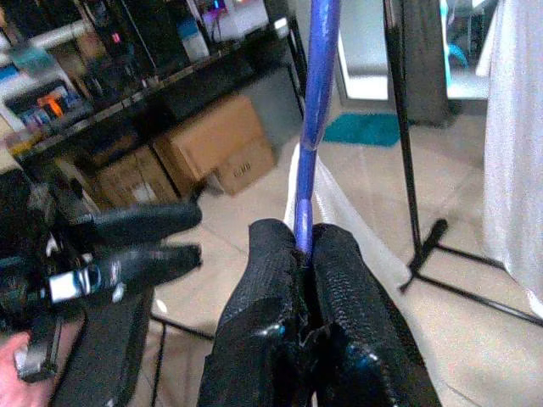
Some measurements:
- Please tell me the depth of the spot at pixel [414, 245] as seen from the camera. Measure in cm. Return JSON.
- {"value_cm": 106.9}
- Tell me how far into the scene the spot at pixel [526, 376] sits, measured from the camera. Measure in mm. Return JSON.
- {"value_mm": 776}
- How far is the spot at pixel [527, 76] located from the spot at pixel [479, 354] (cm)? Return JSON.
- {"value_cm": 64.3}
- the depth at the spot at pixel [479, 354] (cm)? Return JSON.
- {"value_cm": 83.6}
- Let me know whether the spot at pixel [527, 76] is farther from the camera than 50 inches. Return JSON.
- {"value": false}
